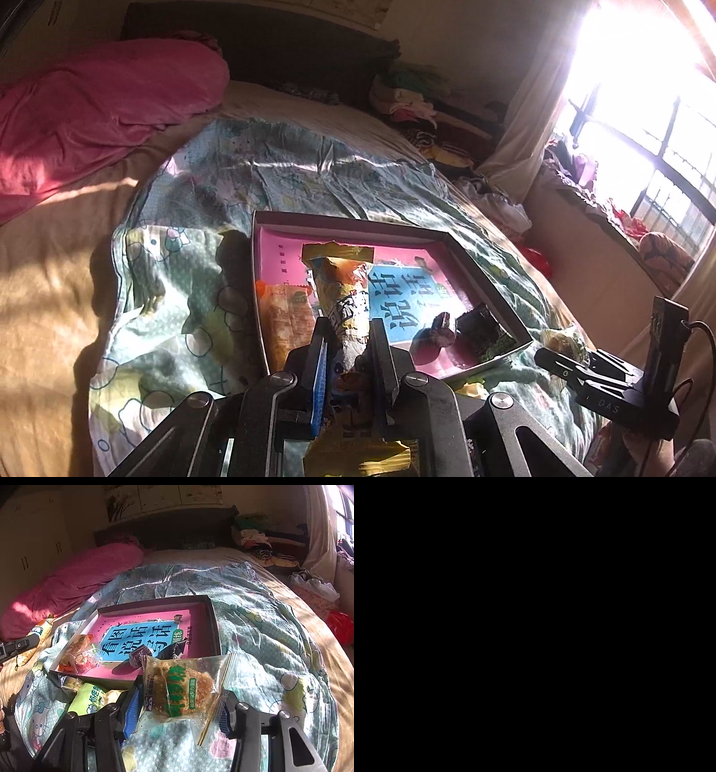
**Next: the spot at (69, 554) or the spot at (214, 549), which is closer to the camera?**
The spot at (214, 549).

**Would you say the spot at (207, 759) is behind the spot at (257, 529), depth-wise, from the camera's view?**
No.

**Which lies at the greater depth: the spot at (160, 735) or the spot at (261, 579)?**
The spot at (261, 579).

